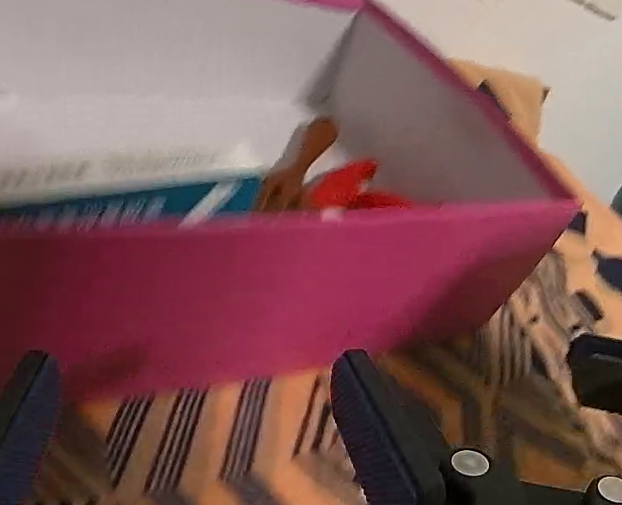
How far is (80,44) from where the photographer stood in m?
0.310

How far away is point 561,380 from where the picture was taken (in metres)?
0.309

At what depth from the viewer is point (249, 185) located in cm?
19.8

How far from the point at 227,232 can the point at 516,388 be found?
22.3cm

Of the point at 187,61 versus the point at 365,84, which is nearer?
the point at 187,61

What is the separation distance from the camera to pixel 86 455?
18.4cm

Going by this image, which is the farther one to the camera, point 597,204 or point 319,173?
point 597,204

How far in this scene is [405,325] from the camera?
0.853ft

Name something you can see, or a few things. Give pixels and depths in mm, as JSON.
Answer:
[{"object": "wooden utensil", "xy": [302, 156], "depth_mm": 360}, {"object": "magenta box", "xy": [195, 298], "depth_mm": 170}]

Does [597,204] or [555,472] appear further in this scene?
[597,204]

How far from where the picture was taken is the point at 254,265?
168mm

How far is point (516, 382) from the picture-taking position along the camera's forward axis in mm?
295

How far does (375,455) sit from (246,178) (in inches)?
4.94

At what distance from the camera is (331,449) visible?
22.8 centimetres

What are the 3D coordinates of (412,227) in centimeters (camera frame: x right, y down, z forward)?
(3.7, -0.9, 19.0)

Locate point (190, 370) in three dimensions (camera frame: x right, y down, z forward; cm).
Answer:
(-4.8, 4.9, 20.8)

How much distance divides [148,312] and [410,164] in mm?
249

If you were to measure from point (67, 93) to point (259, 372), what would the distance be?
0.243m
